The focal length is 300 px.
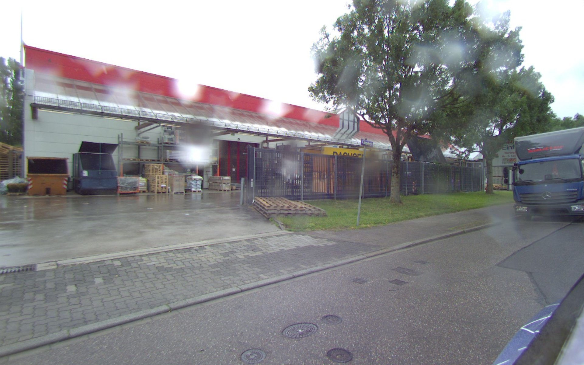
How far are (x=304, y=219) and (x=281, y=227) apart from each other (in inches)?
47.7

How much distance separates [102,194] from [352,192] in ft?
50.3

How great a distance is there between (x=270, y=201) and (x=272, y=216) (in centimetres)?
150

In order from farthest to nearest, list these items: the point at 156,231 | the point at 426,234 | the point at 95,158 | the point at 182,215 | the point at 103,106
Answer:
1. the point at 103,106
2. the point at 95,158
3. the point at 182,215
4. the point at 426,234
5. the point at 156,231

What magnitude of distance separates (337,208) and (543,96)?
2147cm

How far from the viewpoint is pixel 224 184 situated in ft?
79.3

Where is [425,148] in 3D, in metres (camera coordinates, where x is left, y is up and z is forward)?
(-11.66, 2.49, 25.66)

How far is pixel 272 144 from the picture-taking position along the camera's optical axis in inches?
1248

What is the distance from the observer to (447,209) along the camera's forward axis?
14.5 meters

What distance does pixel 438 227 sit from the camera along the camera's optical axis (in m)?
9.76

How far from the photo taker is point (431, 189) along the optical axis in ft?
78.0

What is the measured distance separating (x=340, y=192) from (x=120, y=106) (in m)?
17.4

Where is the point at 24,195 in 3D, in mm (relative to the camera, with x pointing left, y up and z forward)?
(15083, -894, 17250)

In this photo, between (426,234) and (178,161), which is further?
(178,161)

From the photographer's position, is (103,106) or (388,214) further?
(103,106)

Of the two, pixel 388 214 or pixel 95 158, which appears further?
pixel 95 158

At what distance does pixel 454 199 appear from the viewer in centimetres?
1891

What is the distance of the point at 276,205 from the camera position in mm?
10139

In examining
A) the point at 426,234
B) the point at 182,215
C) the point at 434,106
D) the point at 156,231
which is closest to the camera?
the point at 156,231

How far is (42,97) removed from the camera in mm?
19577

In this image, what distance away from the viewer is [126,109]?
22.6 metres

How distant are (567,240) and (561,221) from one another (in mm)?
4807

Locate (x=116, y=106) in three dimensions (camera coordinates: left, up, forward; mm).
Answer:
(12685, 5192, 22274)
